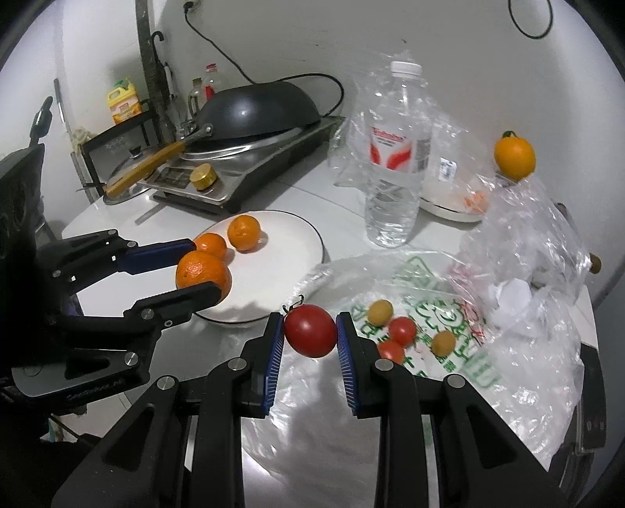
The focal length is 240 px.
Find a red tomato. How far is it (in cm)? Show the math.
Location: (311, 331)
Edges: (287, 342), (329, 314)
Apparent span = √((329 - 287)² + (342 - 314)²) = 50 px
Physical span ≈ 2.4 cm
Distance = focal length × physical span / apparent span = 240 × 2.4 / 50 = 11.5 cm
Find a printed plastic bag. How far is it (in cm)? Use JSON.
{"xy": [429, 274], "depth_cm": 23.6}
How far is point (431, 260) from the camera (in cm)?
23.1
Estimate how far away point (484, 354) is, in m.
0.179
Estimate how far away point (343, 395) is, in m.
0.180
